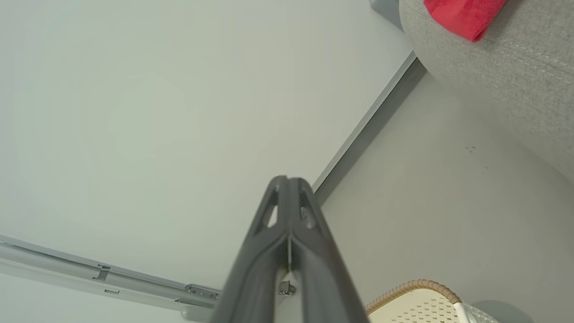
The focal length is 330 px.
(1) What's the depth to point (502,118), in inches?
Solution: 11.0 inches
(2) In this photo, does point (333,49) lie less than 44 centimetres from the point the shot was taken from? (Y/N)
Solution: N
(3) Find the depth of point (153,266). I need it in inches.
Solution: 37.7 inches
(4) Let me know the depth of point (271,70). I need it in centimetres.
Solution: 71.1 centimetres
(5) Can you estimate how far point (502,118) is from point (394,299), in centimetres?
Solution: 28.3 centimetres
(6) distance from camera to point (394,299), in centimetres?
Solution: 44.5 centimetres
